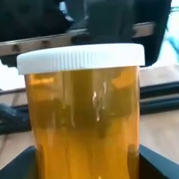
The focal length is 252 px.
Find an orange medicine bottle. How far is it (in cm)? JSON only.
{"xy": [84, 143], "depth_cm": 8.4}
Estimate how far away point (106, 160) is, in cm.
8.5
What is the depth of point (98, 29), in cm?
16.5
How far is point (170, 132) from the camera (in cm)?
44.8
